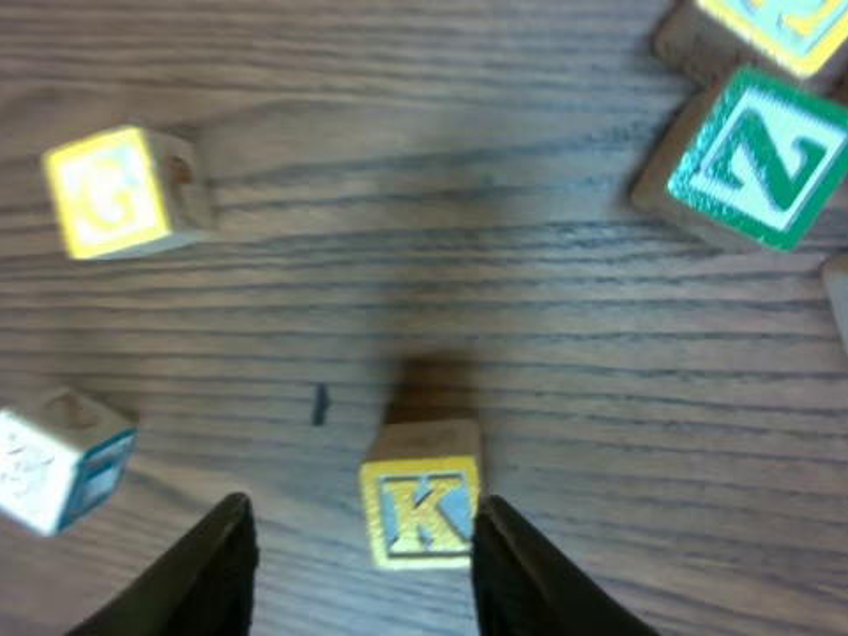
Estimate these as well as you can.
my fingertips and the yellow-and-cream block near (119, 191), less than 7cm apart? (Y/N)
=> N.
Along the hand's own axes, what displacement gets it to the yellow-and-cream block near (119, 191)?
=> Left by 6.4cm / up by 3.8cm / forward by 7.8cm.
